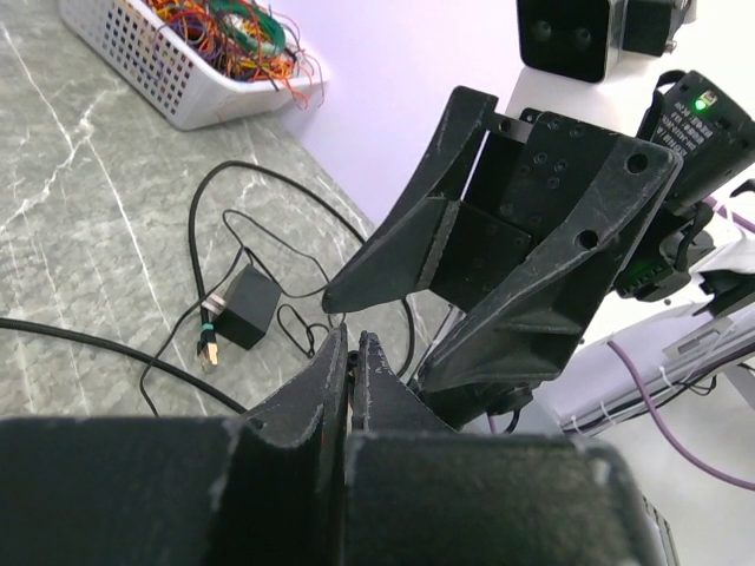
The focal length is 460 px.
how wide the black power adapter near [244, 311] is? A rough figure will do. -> ~2 inches.
